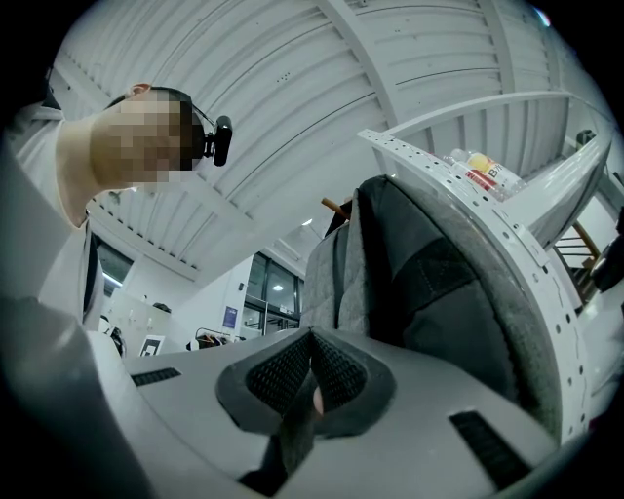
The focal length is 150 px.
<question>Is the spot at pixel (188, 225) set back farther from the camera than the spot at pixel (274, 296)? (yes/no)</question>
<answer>no</answer>
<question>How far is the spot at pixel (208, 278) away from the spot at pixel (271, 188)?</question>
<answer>I'd say 1.99 m.</answer>
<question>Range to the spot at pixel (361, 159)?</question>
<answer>Estimated at 1.33 m.</answer>
